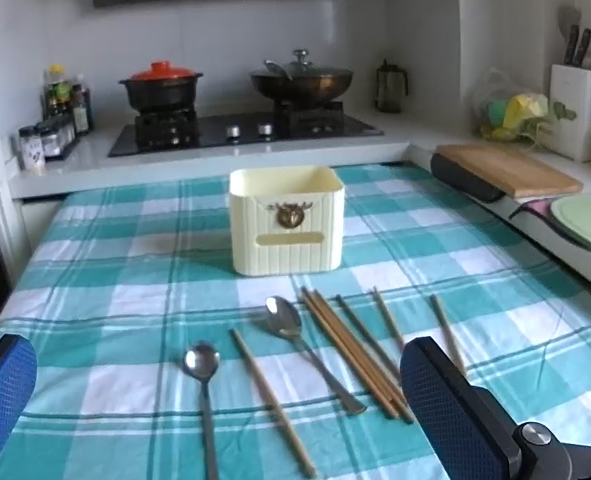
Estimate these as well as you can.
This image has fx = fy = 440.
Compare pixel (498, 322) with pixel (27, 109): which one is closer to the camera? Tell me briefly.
Pretty sure it's pixel (498, 322).
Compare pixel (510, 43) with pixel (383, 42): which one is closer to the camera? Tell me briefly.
Pretty sure it's pixel (510, 43).
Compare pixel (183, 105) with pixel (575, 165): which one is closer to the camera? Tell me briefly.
Pretty sure it's pixel (575, 165).
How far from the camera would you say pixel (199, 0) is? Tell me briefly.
The camera is 132.0 centimetres from pixel (199, 0).
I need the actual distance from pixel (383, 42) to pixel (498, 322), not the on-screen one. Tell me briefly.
About 133.9 centimetres.
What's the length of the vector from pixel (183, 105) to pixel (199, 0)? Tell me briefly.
approx 46.2 centimetres
